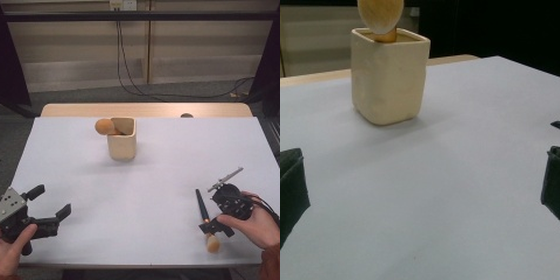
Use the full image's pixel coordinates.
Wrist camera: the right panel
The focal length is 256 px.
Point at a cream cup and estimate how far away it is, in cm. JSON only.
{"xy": [390, 75], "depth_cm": 29.9}
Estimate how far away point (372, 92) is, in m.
0.312
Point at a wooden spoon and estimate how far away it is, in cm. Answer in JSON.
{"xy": [380, 14], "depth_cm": 23.7}
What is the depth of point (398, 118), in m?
0.344
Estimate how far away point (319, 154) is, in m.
0.280
